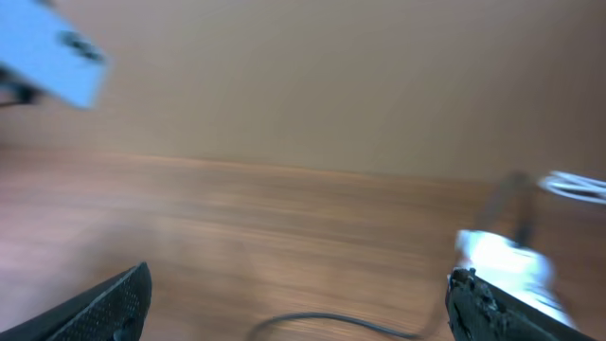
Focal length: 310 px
Q1. Of pixel x=355, y=57 and the socket located at x=502, y=260, which is a longer way from the camera?
A1. Comparing how far pixel x=355, y=57 and the socket located at x=502, y=260 are from the camera, the farther is pixel x=355, y=57.

Q2. Estimate the distance between the camera and pixel x=346, y=77. (in inches)
A2. The distance from the camera to pixel x=346, y=77 is 22.4 in.

Q3. depth of pixel x=342, y=56
(in inches)
A3. From the lens, pixel x=342, y=56 is about 21.9 in away.

Q4. What depth does the camera see pixel x=145, y=199 at? (in inches)
A4. From the viewpoint of this photo, pixel x=145, y=199 is 21.3 in away.

Q5. i need the depth for pixel x=231, y=223
(in inches)
A5. The range from the camera to pixel x=231, y=223 is 18.6 in.

